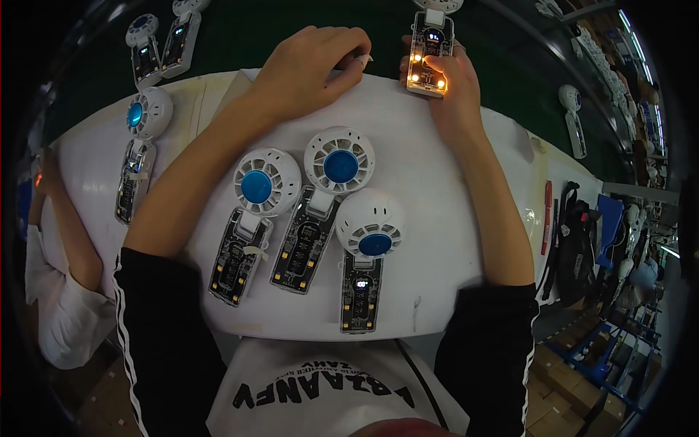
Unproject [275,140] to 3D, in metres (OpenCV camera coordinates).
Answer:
(-0.081, -0.089, 0.209)

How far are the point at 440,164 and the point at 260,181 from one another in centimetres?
19.8

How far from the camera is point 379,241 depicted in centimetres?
18.1

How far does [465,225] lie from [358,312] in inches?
6.93

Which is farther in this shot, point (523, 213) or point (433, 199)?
point (523, 213)

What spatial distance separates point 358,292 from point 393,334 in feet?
0.343

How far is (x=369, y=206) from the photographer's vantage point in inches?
6.78

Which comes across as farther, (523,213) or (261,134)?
(523,213)

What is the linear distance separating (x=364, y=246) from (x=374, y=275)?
62 millimetres

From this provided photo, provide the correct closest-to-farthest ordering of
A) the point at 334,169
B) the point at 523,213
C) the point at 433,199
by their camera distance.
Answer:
the point at 334,169
the point at 433,199
the point at 523,213

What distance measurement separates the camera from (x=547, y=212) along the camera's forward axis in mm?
299

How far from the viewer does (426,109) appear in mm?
228

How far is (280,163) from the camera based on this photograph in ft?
0.543

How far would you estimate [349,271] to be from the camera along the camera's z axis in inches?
8.91

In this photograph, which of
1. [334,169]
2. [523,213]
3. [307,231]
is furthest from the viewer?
[523,213]

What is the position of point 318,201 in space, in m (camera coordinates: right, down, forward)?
(-0.033, -0.023, 0.204)

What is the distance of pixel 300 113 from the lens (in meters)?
0.179

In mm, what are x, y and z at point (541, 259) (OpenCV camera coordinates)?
(364, 64, 320)

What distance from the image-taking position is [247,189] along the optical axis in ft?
0.543

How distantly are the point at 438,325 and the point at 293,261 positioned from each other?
0.229 m

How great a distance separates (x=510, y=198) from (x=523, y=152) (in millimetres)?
132

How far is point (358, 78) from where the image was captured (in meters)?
0.176
